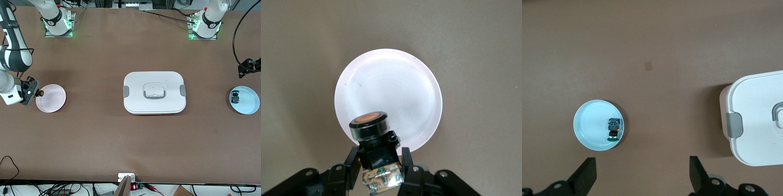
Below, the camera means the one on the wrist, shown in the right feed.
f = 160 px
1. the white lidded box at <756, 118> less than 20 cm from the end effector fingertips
no
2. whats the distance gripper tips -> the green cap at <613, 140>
0.411 m away.
